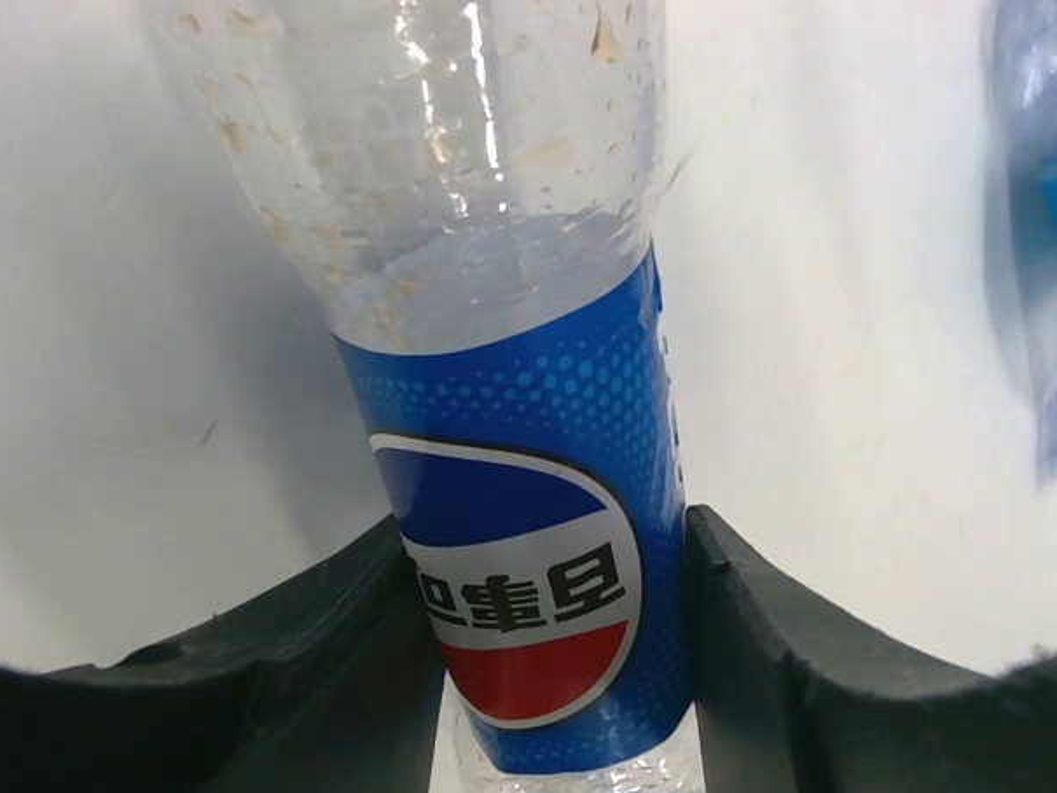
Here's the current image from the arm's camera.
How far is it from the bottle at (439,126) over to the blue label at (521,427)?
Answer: I'd say 3.7 centimeters.
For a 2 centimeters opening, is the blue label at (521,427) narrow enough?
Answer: no
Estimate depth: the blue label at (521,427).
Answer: 9.8 centimeters.
